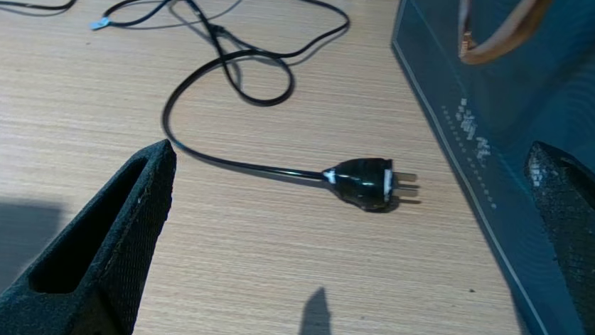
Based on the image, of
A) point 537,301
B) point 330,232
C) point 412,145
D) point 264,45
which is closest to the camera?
point 537,301

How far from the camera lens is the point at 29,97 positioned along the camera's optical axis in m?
0.363

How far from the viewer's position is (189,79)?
1.246ft

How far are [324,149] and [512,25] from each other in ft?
0.592

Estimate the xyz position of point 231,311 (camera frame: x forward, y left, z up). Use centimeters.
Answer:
(24.4, 3.5, -7.6)

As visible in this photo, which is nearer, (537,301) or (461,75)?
(537,301)

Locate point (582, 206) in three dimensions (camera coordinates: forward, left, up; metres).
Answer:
(0.089, -0.057, -0.008)

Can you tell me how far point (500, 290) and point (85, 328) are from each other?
0.245m

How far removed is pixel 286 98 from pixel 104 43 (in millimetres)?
179

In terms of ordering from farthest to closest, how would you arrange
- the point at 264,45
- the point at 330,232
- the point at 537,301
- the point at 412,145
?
the point at 264,45 → the point at 412,145 → the point at 330,232 → the point at 537,301

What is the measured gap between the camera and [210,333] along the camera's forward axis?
0.235 meters

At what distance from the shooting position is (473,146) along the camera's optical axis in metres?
0.290

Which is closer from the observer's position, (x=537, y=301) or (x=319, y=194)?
(x=537, y=301)

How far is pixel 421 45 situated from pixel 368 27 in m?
0.108

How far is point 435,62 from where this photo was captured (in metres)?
0.333

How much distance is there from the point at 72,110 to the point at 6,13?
0.178 meters

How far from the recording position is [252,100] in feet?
1.194

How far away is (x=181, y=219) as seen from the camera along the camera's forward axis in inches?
11.23

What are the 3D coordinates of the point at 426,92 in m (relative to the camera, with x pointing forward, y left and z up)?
(0.352, -0.101, 0.058)

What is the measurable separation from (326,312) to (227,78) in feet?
0.703

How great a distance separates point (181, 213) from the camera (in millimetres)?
289

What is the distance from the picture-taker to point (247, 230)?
0.924 ft

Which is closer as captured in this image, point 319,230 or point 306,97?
point 319,230
